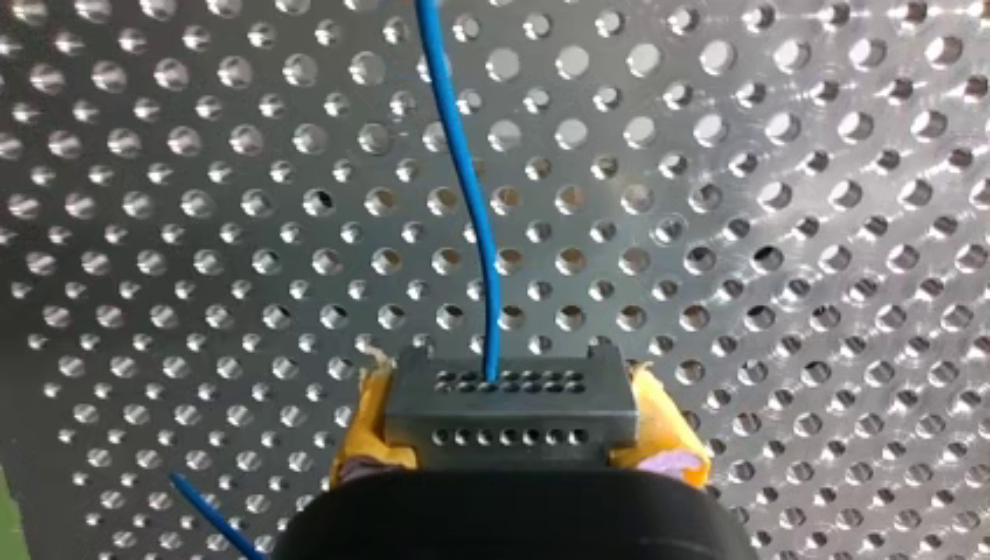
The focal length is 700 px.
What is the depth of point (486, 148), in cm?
21.3
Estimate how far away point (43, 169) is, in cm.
23.0
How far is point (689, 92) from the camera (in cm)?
20.2
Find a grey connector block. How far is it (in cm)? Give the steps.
Position in the image: (545, 418)
Edges: (386, 409), (633, 406)
Size in pixels = √((633 - 386)² + (409 - 406)²) = 247 px
Physical size ≈ 4.1 cm
Depth = focal length · physical size / size in pixels = 700 · 4.1 / 247 = 11.6 cm
